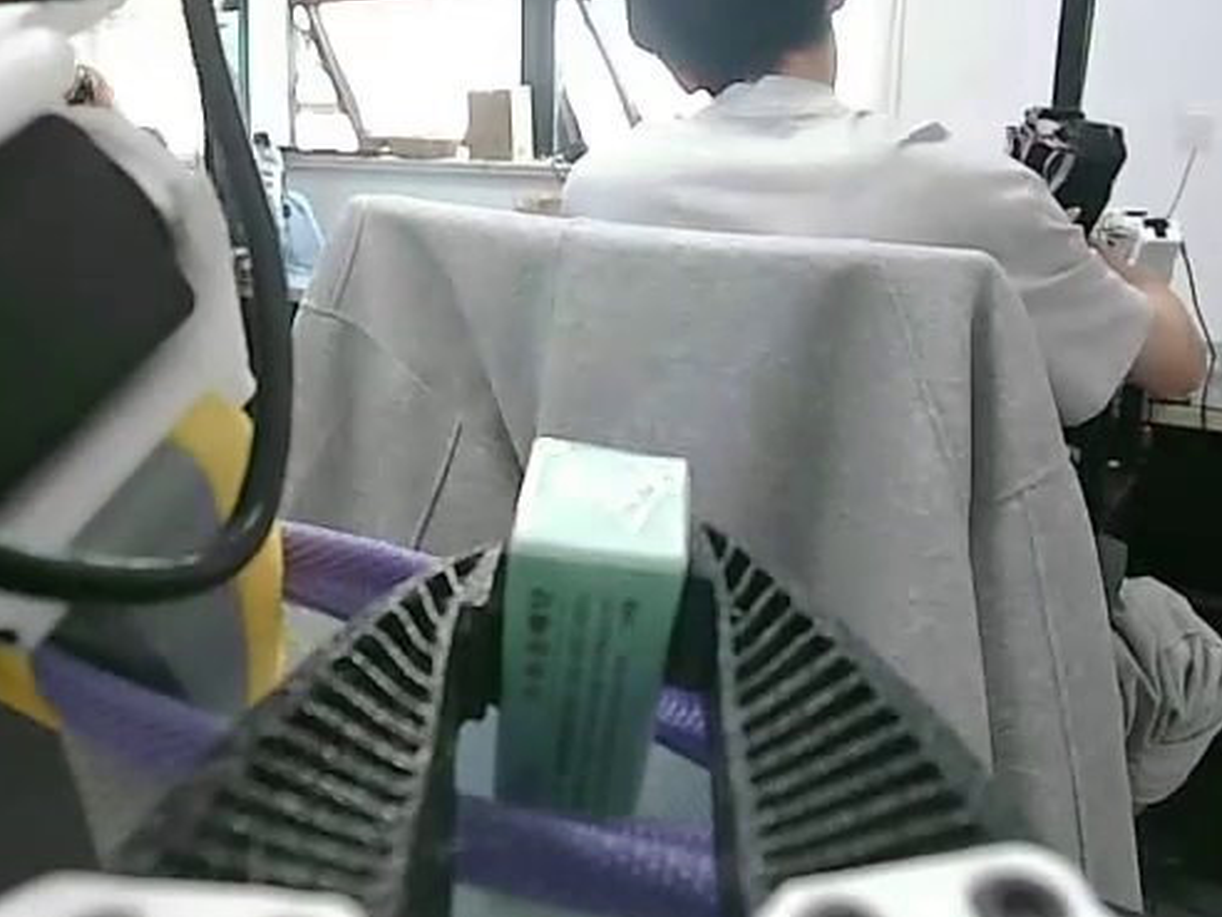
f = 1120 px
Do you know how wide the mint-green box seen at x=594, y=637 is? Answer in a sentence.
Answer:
It's about 0.7 inches across.
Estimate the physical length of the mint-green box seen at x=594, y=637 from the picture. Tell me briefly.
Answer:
About 1.8 inches, I think.
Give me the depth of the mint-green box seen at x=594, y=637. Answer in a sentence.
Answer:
That's 4.9 inches.
